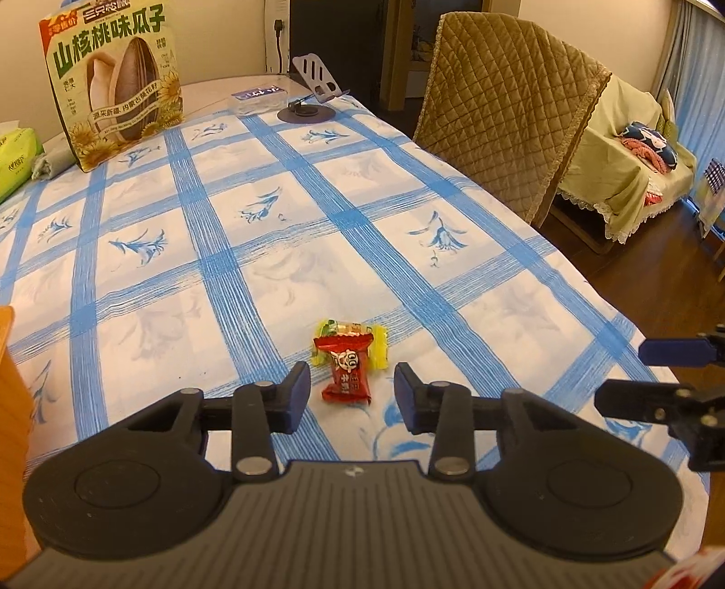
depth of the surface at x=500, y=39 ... 55 centimetres.
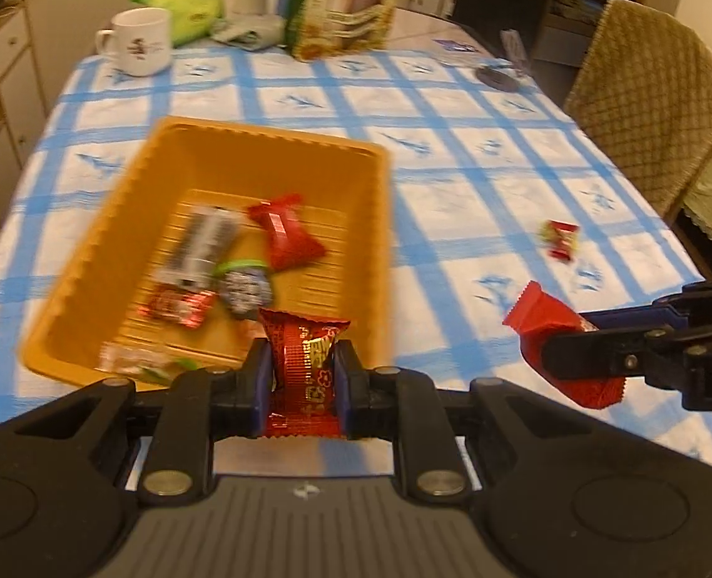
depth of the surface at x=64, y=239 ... 35 centimetres.
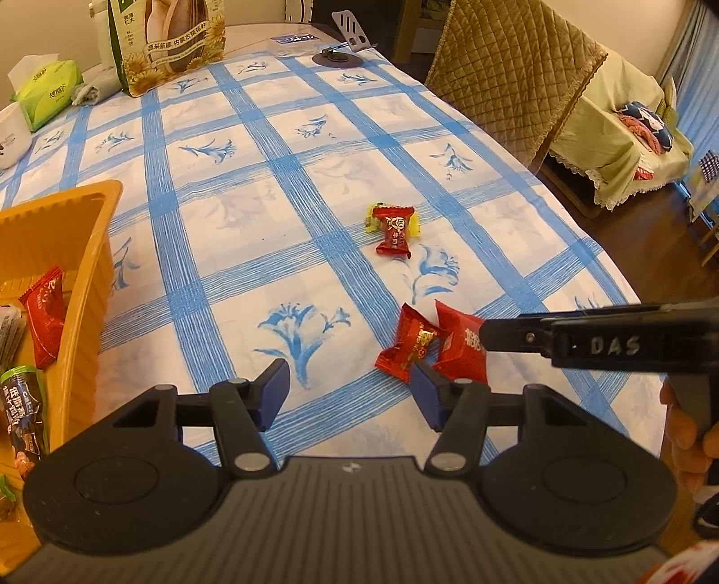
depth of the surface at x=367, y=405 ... 19 centimetres.
